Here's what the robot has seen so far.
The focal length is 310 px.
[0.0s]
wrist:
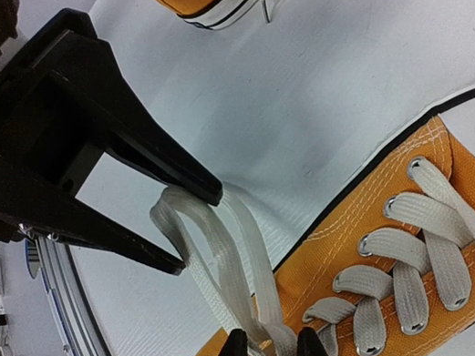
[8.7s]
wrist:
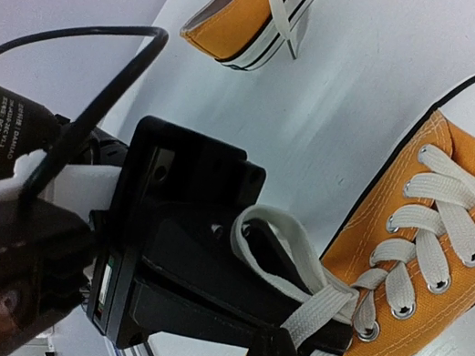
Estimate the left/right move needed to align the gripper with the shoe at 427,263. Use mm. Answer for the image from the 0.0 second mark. Right by 49mm
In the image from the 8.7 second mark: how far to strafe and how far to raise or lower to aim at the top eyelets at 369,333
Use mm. Right by 36mm, down by 15mm
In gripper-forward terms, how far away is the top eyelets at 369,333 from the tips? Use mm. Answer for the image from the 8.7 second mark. Approximately 10mm
